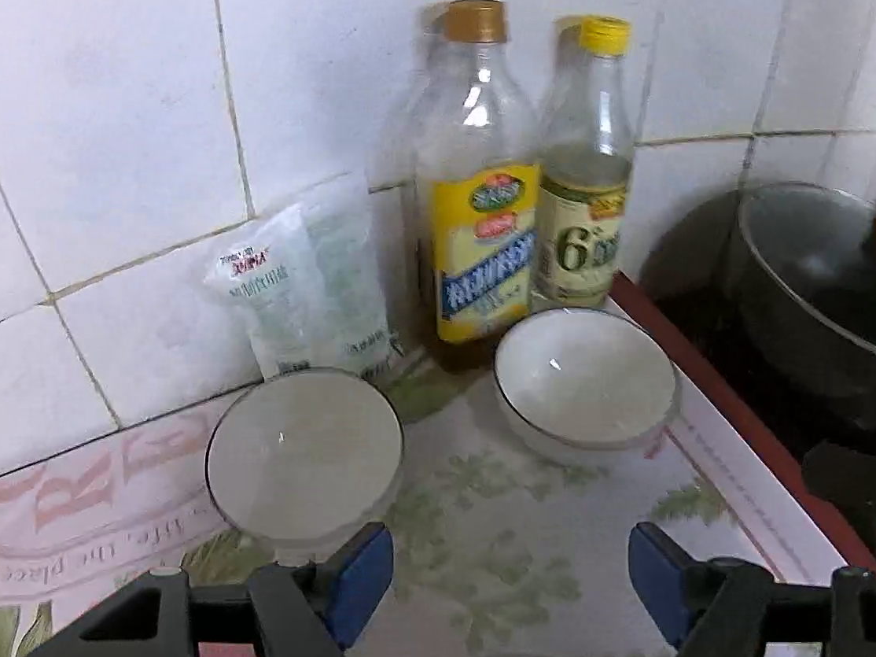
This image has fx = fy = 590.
### Exceeds 230 millimetres in width: the smaller white bowl @ x=588, y=389? Write 1 for yes and 0 for no.
0

### For this photo, is the white packet @ x=304, y=289 or the smaller white bowl @ x=588, y=389 closer to the camera?
The white packet

